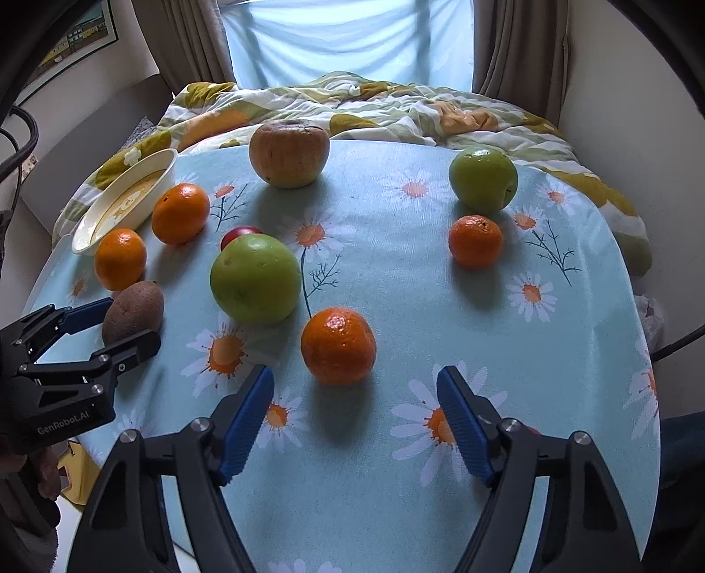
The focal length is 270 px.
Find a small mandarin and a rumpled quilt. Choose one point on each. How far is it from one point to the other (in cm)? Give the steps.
Small mandarin: pixel (338, 345), depth ≈ 11.6 cm
Rumpled quilt: pixel (353, 106), depth ≈ 80.5 cm
Gap across the image ≈ 73.2 cm
Depth gap = 80.5 - 11.6 = 68.9 cm
Distance = √(gap across the image² + depth gap²) = √(73.2² + 68.9²) = 100.5 cm
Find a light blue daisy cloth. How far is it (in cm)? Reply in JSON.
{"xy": [397, 441], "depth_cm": 12.0}
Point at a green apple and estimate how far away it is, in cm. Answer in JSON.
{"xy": [256, 279], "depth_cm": 12.8}
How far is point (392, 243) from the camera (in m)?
0.18
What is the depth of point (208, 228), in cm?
21.7
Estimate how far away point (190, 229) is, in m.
0.19
